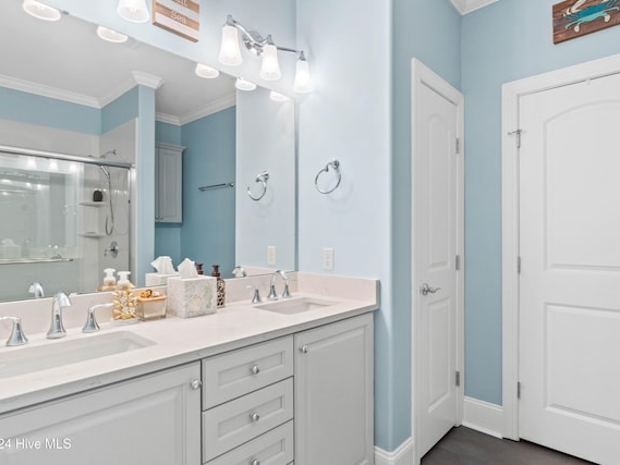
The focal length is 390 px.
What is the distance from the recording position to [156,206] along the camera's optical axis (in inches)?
69.6

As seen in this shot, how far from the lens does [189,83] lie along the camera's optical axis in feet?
6.10

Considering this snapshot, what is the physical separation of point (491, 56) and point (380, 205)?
4.41ft

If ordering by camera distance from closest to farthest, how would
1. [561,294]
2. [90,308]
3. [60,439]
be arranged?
[60,439]
[90,308]
[561,294]

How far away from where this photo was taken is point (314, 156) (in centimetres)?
224

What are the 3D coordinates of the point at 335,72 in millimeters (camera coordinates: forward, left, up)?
(2140, -140, 883)

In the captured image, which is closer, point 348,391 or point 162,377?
point 162,377

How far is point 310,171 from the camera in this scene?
7.43 ft

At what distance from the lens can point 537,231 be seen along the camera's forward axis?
221cm

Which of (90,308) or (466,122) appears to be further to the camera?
(466,122)

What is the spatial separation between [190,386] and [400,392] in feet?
3.87

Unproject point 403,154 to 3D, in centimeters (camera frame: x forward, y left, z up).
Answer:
(197, -48, 40)

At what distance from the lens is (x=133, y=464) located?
1057 mm

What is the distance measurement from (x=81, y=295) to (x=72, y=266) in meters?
0.12

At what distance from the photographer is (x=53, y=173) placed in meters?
1.45

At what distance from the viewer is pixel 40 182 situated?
1.42 metres

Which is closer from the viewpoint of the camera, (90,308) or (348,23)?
(90,308)

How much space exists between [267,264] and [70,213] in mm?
1022

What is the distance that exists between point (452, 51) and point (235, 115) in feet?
4.74

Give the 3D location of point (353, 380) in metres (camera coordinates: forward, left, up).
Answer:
(1.81, -0.21, -0.69)

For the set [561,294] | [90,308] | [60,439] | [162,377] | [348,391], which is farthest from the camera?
[561,294]

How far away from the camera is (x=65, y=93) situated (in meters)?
1.48

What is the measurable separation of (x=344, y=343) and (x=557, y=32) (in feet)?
6.80
